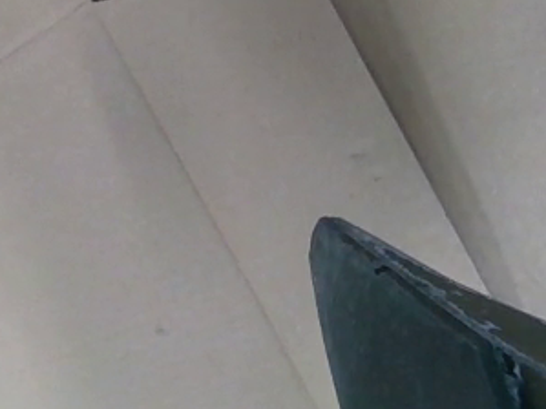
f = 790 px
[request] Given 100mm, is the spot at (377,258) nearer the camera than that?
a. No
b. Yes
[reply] a
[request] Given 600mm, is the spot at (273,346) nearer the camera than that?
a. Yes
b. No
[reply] a
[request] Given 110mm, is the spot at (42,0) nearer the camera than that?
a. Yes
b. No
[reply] b
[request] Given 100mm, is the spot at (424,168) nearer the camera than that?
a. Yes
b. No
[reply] b
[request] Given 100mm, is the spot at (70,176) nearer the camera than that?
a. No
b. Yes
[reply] a
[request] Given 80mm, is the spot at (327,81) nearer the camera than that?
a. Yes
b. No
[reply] b
